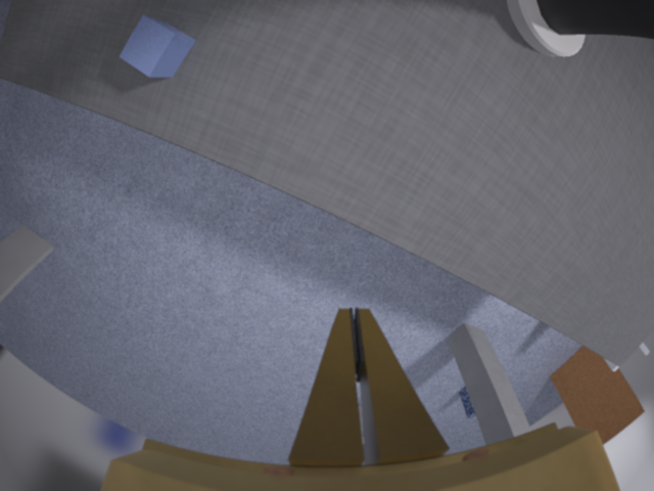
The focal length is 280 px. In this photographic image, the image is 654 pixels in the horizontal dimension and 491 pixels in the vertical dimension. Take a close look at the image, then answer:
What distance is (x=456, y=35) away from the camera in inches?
6.39

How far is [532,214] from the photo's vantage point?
0.797ft

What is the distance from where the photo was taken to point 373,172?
0.224m

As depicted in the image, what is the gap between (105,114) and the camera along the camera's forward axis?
18.3cm

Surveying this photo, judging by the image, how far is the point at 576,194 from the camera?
0.753 feet

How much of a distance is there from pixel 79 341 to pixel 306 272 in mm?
1990

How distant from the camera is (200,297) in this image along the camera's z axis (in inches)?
48.50

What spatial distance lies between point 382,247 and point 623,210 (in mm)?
894

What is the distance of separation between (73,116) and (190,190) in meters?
0.692

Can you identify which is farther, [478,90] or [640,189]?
[640,189]

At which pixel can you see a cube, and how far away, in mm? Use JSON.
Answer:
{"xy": [156, 47], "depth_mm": 135}

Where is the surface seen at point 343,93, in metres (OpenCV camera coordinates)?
(0.013, -0.115, 0.191)

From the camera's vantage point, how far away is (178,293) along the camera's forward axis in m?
1.221

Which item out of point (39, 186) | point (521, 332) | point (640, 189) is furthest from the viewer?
point (521, 332)

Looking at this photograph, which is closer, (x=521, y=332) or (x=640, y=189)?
(x=640, y=189)

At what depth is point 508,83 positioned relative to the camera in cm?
17.9

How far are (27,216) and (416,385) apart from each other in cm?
270.0

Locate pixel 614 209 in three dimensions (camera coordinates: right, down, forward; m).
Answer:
(0.392, -0.049, 0.237)
